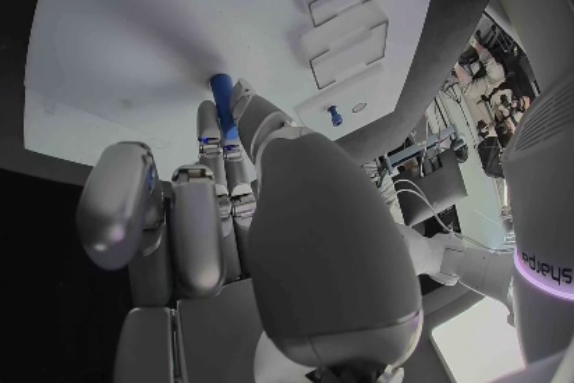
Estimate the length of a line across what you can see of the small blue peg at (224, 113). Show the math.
True size: about 4.6 cm
Edge pixels: (219, 74), (228, 142)
Size in pixels = sqrt((228 - 219)^2 + (142 - 74)^2) = 69 px
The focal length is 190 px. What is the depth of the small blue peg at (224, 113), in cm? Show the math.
Distance = focal length * true size / size in pixels = 190 * 4.6 / 69 = 12.7 cm
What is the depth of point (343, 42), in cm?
12.4
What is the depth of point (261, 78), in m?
0.159
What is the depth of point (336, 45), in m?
0.124
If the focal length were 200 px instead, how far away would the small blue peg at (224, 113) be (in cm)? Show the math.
Distance = focal length * true size / size in pixels = 200 * 4.6 / 69 = 13.3 cm
